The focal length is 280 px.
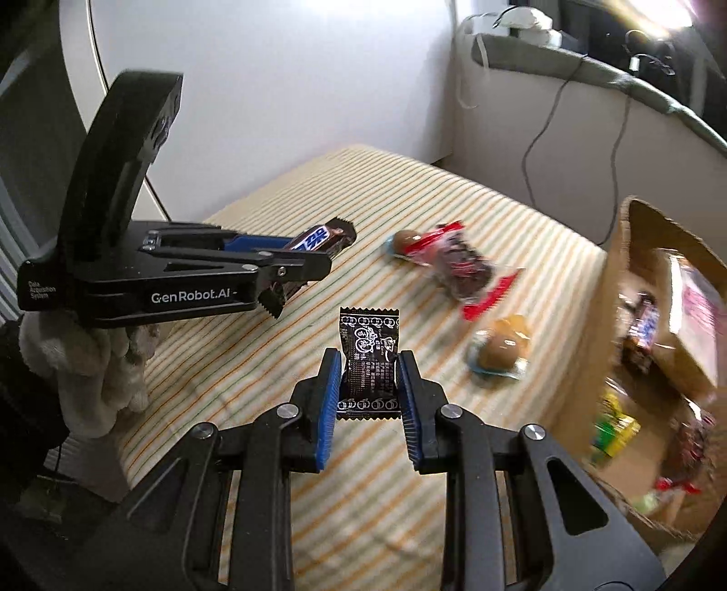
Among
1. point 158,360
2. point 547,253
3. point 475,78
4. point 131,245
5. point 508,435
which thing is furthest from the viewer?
point 475,78

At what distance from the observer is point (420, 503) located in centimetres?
10.7

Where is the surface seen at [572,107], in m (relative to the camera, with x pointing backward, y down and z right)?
(-0.318, -0.322, 0.371)

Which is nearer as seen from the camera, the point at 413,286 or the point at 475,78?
the point at 413,286

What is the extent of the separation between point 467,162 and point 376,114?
0.279 metres

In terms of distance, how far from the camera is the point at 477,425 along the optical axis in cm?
7.0

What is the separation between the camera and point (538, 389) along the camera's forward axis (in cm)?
13.8

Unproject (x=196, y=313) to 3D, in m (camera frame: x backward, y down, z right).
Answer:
(-0.096, 0.010, -0.067)

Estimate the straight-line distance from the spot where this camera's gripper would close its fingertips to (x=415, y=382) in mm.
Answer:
38

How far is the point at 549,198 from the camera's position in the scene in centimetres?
46.4

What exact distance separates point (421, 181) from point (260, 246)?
204mm

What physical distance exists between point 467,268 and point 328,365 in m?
0.107

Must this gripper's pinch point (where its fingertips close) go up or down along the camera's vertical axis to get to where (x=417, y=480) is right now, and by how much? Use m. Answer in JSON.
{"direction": "down", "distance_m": 0.062}

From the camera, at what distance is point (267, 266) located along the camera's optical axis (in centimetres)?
13.1

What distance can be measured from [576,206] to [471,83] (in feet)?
1.101

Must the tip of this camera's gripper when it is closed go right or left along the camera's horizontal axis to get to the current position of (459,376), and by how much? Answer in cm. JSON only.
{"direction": "right", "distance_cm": 5.5}

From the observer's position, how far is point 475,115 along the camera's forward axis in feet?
1.616

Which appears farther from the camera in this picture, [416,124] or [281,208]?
[416,124]

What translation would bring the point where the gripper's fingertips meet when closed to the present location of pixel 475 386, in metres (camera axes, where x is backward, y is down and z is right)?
(-0.018, 0.021, 0.063)

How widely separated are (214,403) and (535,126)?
627 mm

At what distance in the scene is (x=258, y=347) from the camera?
0.180m

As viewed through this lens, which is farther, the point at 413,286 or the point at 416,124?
the point at 416,124

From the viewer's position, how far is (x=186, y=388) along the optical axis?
16.1 cm

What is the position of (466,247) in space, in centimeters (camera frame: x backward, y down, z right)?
(-17.6, -2.7, 6.7)

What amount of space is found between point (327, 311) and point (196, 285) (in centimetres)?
11.1

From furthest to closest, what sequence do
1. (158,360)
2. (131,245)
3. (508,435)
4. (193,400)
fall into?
1. (158,360)
2. (193,400)
3. (131,245)
4. (508,435)

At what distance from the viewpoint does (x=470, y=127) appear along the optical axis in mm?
524
